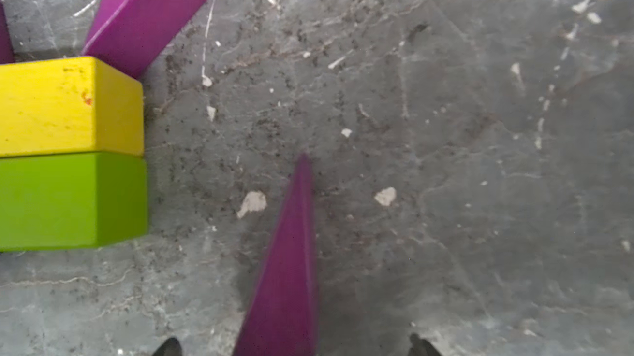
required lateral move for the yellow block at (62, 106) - left
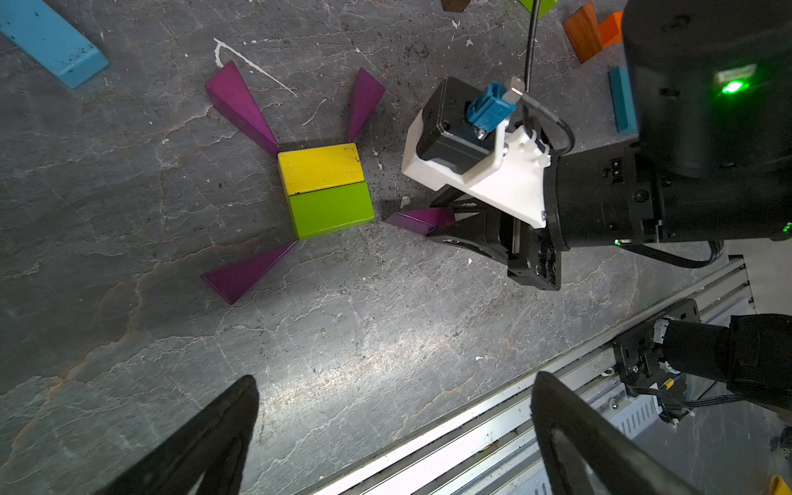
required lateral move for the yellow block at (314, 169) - left
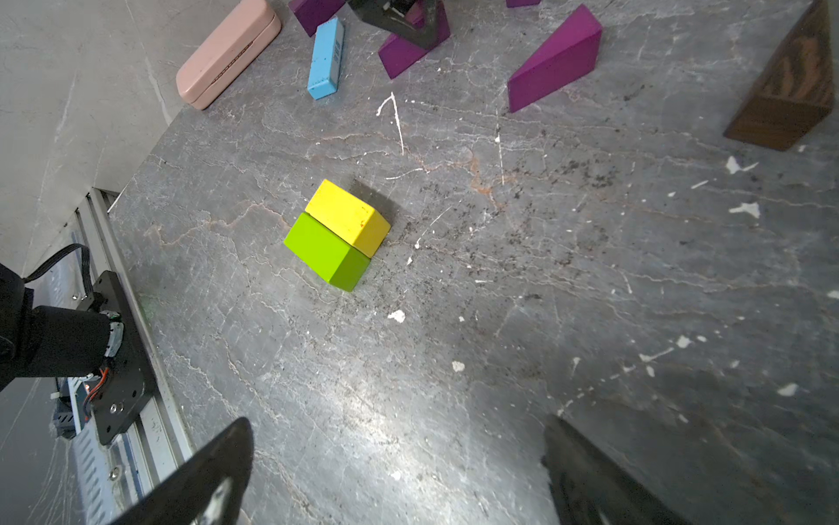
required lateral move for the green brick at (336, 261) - left
